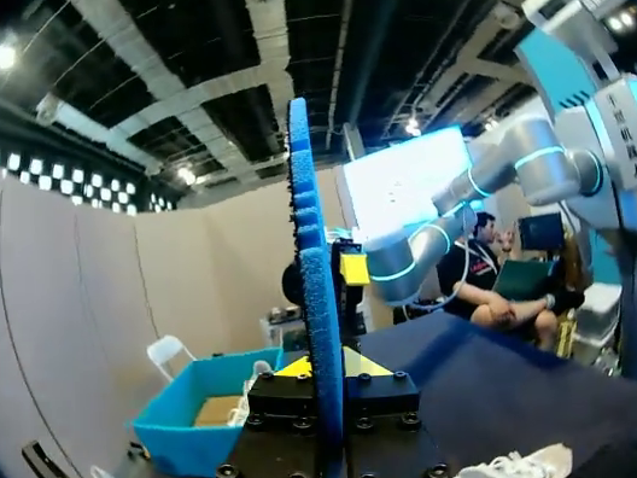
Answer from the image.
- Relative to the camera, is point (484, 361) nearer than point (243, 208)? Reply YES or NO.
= YES
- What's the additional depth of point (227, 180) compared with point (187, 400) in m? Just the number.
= 6.33
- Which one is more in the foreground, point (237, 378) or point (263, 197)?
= point (237, 378)
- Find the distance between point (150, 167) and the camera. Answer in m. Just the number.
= 5.40
